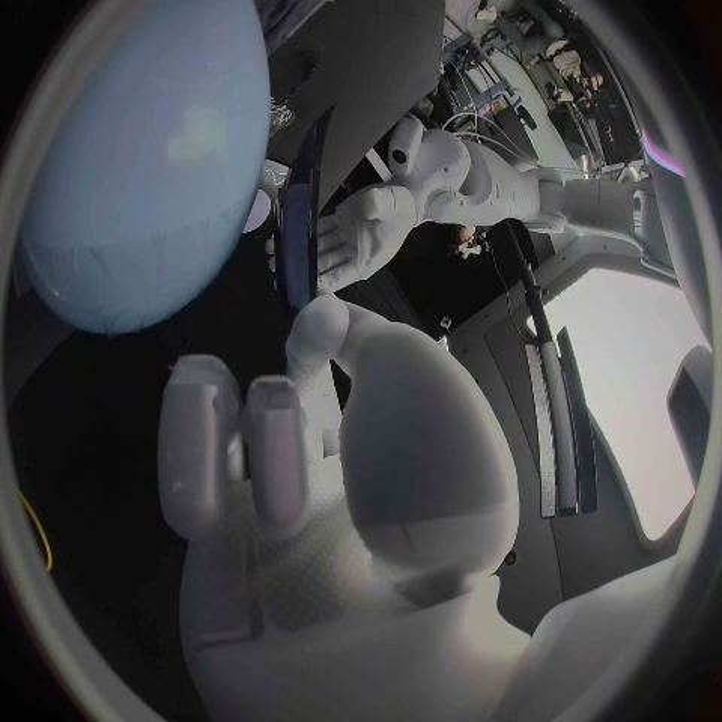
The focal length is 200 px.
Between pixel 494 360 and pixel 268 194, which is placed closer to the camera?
pixel 268 194

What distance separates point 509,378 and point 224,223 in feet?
7.237

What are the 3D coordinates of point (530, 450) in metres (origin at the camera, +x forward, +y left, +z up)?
(1.082, -1.260, -0.526)

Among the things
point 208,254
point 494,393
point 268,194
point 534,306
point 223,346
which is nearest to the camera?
point 208,254

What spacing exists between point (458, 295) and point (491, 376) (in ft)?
4.452

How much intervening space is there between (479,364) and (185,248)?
8.225 ft

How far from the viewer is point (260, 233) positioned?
392 mm

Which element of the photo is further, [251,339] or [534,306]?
[251,339]

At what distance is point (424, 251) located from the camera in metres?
2.758

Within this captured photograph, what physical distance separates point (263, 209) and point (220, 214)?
345mm

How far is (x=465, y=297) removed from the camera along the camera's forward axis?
2.773 meters

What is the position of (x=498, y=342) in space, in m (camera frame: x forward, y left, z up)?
(2.036, -1.684, 0.166)

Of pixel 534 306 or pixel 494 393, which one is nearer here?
pixel 534 306

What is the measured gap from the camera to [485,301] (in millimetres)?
2691

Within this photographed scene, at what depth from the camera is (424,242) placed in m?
2.713

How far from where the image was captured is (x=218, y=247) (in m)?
0.082

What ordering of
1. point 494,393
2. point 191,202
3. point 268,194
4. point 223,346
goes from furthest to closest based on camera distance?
point 494,393
point 223,346
point 268,194
point 191,202

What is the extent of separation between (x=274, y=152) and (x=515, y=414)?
1.952 meters

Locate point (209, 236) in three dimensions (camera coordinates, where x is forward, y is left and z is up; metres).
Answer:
(0.073, 0.068, 0.046)

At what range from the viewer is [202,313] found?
0.602m

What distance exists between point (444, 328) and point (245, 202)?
10.773 ft

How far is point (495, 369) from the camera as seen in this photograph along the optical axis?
184.0 cm

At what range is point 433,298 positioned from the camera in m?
2.927
